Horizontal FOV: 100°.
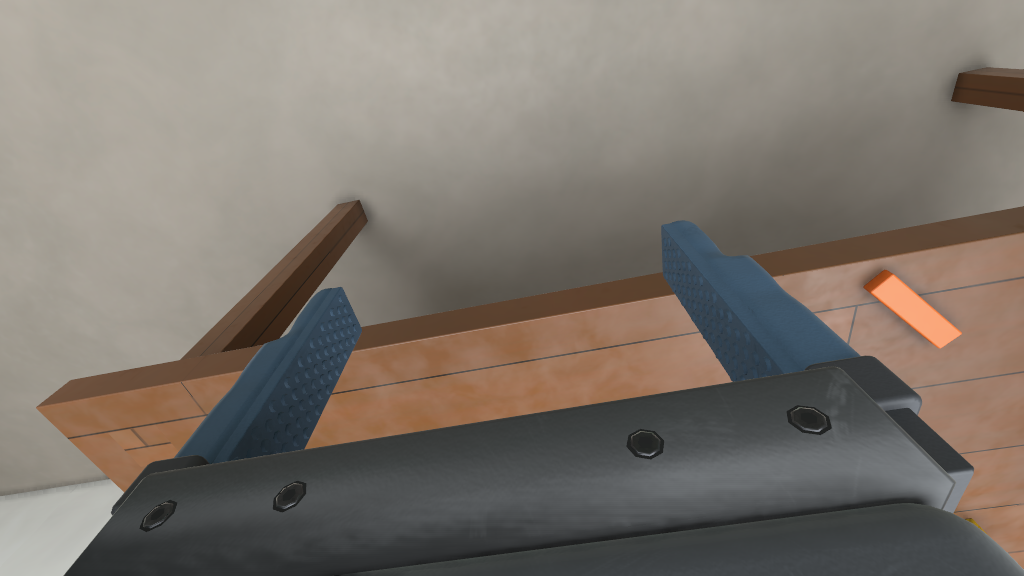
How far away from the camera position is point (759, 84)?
1136 millimetres

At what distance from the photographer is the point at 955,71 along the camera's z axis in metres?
1.126

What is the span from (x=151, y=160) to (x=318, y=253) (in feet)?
2.212

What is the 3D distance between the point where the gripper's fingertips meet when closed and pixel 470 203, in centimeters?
117.1

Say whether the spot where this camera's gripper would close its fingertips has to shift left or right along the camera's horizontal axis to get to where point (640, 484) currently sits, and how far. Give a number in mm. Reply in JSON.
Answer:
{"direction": "right", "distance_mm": 19}

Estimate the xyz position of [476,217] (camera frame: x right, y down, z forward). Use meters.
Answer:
(-0.108, -0.214, 1.312)

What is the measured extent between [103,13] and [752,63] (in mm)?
1607

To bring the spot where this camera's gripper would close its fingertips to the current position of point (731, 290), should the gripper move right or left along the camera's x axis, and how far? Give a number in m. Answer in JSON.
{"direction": "right", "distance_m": 0.056}

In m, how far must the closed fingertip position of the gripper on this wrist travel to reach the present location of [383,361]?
0.376

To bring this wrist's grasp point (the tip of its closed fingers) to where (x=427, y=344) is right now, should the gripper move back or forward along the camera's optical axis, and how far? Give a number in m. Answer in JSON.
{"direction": "forward", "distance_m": 0.326}

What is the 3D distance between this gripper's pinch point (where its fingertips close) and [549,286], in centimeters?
129.0

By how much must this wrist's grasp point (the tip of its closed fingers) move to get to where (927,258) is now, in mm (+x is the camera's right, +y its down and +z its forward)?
(419, -27, 280)

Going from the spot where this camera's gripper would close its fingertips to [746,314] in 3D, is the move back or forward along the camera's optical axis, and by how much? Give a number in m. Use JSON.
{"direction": "back", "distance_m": 0.057}

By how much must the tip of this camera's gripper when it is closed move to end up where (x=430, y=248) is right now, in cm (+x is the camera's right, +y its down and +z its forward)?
(-25.3, -12.2, 120.9)

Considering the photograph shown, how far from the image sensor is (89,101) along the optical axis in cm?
113.9

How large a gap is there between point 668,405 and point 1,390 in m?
2.538

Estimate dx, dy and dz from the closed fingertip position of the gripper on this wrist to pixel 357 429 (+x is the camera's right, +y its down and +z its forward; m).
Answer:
(-0.191, 0.181, 0.392)

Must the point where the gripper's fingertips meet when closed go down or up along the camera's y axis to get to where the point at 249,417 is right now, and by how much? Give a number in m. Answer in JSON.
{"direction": "down", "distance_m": 0.033}

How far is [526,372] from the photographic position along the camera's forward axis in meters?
0.501

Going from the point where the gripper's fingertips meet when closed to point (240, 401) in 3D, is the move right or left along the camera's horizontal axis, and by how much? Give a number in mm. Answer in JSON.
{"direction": "left", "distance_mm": 62}
